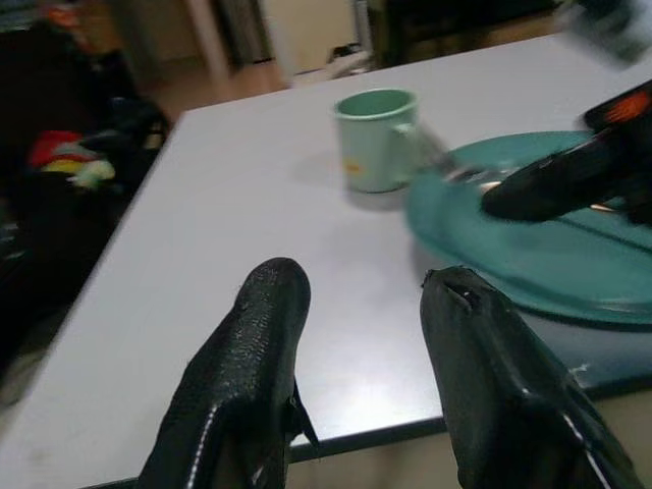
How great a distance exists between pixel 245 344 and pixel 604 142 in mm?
182

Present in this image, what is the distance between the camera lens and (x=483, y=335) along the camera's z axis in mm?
68

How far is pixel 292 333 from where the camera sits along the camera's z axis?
7.5 cm

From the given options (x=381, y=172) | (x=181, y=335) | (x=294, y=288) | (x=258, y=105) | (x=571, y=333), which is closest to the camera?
(x=294, y=288)

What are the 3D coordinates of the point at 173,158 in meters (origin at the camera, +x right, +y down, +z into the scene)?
(-0.213, -0.118, 0.566)

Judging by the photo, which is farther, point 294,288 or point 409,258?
point 409,258

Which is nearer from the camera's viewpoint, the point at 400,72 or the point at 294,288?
the point at 294,288

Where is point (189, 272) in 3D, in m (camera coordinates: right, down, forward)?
(-0.116, 0.023, 0.343)

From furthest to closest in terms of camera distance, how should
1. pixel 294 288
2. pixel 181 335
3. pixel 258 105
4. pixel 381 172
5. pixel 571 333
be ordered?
pixel 258 105 → pixel 381 172 → pixel 181 335 → pixel 571 333 → pixel 294 288

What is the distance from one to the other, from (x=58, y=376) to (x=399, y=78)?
64.7cm

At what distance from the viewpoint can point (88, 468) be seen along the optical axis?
0.719ft

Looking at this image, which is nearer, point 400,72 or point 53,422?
point 53,422

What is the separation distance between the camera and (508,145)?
367mm

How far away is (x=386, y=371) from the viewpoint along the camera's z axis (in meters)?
0.235

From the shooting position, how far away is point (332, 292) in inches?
11.56

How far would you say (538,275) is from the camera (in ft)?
0.863

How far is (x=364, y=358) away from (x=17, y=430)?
211 mm

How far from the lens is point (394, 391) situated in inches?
8.82

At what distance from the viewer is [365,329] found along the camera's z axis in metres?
0.262

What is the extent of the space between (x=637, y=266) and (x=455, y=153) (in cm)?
16.8

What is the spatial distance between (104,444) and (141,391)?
34 mm

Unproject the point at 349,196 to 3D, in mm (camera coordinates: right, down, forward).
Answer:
(19, -46, 396)

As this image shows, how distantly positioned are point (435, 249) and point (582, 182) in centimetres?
9.8
